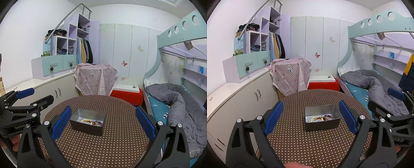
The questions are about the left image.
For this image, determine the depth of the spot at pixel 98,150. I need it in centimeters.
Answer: 21.6cm
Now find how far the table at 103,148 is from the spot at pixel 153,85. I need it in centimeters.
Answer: 148.7cm
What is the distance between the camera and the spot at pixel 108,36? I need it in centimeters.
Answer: 158.2cm
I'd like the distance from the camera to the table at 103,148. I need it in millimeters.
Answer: 223mm
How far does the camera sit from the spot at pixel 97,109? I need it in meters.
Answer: 0.467m
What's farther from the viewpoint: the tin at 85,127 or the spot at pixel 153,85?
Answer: the spot at pixel 153,85
